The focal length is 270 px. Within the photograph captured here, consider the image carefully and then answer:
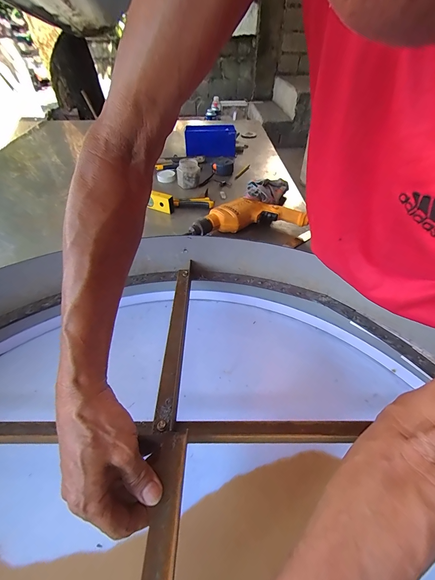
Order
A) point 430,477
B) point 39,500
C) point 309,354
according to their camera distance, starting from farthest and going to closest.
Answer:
point 309,354 → point 39,500 → point 430,477

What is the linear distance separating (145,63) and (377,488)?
1.252 ft

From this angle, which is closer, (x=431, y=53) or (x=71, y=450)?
(x=431, y=53)

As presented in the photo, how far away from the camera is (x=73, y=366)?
22.7cm

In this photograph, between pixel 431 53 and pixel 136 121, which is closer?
pixel 431 53

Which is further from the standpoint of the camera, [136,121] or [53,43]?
[53,43]

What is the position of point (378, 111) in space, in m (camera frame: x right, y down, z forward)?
(0.111, -0.123, 0.187)

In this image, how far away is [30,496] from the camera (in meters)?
0.34

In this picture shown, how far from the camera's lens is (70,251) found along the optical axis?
0.25 metres

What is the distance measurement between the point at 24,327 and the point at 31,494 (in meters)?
0.25

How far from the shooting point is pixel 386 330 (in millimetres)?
406

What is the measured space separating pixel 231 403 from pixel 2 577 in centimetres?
30.7

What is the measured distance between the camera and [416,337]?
38.6cm

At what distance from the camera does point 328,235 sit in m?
0.33

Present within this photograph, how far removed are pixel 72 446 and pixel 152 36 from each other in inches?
12.55

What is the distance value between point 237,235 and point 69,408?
2.010 feet

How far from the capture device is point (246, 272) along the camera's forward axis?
0.50 metres

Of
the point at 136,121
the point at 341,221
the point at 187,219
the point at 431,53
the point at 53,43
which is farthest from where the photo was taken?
the point at 53,43

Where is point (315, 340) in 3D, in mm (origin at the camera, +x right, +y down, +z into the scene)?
(179, 91, 496)

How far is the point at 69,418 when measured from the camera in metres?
0.22

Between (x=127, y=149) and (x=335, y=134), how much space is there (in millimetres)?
189

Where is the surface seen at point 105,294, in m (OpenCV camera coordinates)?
(-0.107, 0.004, 0.257)

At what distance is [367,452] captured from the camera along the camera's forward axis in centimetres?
23.7
